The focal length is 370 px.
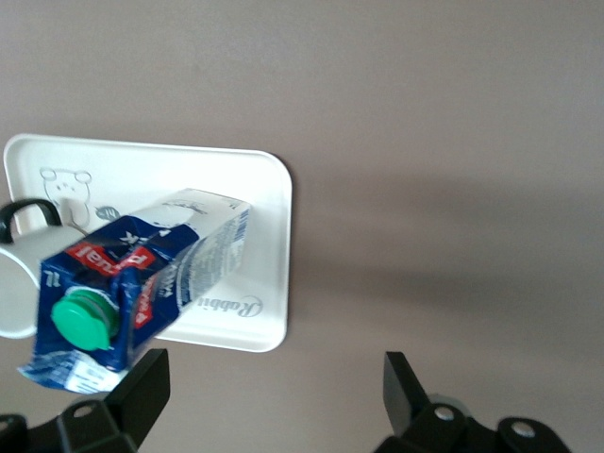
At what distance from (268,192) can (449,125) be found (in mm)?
174

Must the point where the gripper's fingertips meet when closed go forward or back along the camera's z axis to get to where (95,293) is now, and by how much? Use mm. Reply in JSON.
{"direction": "forward", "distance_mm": 28}

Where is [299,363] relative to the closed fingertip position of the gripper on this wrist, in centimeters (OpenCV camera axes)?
(0.5, 9.3, 24.5)

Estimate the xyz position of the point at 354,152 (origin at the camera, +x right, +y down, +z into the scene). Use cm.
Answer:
(4.6, -6.9, 33.3)

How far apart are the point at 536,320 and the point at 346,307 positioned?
185 mm

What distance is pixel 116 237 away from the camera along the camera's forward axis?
23.2 centimetres

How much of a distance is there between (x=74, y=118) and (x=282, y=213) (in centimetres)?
23.1

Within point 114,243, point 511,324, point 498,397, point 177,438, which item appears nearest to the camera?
point 114,243

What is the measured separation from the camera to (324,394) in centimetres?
41.6

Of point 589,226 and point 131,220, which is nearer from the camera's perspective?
point 131,220

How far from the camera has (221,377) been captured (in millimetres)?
429

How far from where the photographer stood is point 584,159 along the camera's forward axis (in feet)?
1.008

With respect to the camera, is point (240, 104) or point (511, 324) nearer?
point (240, 104)

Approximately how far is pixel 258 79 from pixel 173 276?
0.192 metres

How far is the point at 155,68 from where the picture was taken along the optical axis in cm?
33.7

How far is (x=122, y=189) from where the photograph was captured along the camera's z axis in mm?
375

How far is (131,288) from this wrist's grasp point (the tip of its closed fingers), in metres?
0.091

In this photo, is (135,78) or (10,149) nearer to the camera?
(135,78)

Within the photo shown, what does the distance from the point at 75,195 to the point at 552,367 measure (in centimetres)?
52.6

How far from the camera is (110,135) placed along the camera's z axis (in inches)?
14.23

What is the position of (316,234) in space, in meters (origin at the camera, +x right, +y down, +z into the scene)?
(0.012, 0.006, 0.361)

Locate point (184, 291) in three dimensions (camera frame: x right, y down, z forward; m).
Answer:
(-0.086, 0.045, 0.261)

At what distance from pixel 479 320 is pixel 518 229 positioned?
0.098 meters

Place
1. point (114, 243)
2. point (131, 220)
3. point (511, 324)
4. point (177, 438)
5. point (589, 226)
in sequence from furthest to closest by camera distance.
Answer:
point (177, 438), point (511, 324), point (589, 226), point (131, 220), point (114, 243)

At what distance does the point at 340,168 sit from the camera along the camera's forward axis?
0.339m

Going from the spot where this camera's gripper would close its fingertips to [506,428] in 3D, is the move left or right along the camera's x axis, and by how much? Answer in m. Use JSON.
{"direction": "right", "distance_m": 0.065}

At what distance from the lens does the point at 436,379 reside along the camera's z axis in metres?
0.389
